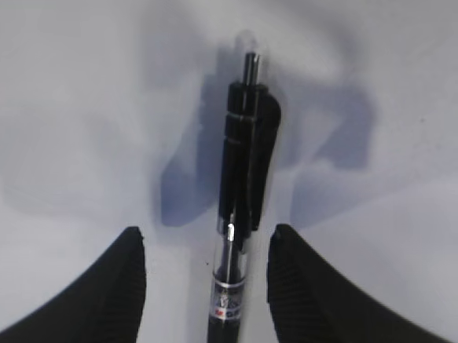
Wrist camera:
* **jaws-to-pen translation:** 1cm right, then 0cm up, then 0cm forward
